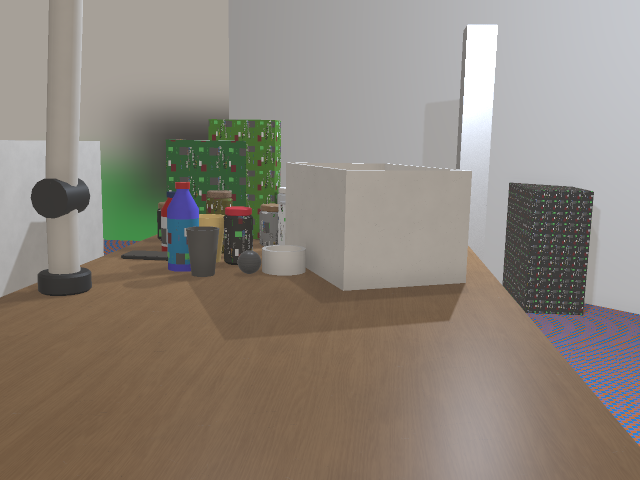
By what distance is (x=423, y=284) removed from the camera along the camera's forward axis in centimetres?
119.6

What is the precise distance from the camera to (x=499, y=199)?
4.495 metres

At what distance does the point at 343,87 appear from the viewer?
18.133 feet

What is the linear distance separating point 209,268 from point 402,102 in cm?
410.0

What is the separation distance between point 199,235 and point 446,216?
1.569 ft

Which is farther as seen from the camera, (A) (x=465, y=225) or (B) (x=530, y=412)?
(A) (x=465, y=225)

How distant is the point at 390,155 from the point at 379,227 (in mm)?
4141

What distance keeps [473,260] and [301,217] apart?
42.8cm

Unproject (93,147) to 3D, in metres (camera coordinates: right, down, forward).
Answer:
(-0.711, -0.290, 1.954)

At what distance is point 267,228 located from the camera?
159.0cm

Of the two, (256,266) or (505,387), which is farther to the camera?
(256,266)

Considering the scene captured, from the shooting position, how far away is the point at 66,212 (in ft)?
3.451

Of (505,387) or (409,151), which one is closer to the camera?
(505,387)

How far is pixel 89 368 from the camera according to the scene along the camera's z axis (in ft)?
2.398

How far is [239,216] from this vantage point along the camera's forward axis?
1339mm

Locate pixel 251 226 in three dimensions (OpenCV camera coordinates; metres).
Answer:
(-0.150, -0.029, 1.359)

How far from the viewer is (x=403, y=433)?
58.2 cm
